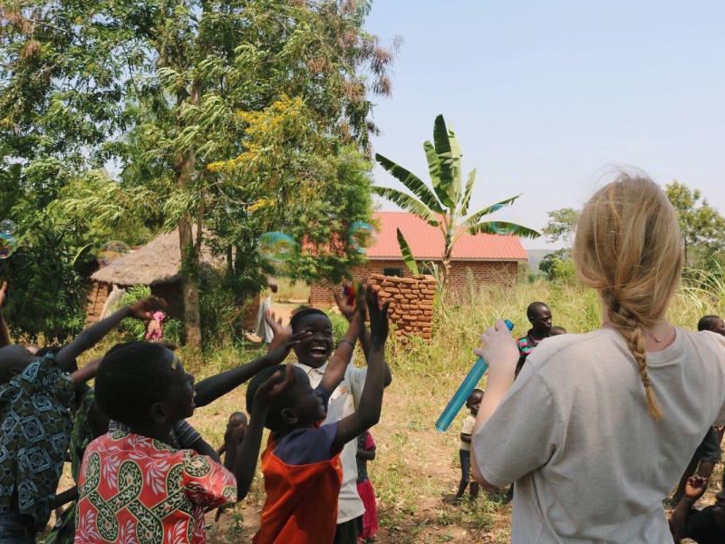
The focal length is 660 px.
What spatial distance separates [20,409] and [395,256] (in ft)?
84.0

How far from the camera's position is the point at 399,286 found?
11743mm

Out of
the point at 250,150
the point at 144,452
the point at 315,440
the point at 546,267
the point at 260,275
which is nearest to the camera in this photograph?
the point at 144,452

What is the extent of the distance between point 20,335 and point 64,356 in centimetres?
1264

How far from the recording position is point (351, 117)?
43.6 feet

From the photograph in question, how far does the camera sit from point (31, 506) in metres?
2.63

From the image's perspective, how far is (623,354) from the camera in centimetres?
139

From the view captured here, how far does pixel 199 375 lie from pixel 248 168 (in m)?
3.77

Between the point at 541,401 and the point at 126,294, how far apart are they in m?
15.2

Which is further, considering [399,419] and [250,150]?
[250,150]

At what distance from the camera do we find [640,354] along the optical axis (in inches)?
53.5

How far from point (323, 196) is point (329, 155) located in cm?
82

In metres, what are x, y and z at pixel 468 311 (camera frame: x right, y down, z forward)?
(1.99, 0.74, 12.37)

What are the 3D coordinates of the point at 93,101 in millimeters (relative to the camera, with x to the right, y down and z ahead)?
(-5059, -3216, 12360)

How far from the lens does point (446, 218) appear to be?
41.1ft

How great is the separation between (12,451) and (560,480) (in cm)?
223

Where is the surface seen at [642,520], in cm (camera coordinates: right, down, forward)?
(62, 55, 146)

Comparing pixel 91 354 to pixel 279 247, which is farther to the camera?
pixel 91 354

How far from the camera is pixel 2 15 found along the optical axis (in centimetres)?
1220

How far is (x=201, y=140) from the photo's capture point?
11691 mm

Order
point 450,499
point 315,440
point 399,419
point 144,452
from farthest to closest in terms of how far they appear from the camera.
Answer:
point 399,419 → point 450,499 → point 315,440 → point 144,452

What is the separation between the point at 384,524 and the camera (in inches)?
208

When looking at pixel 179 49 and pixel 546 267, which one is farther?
pixel 546 267
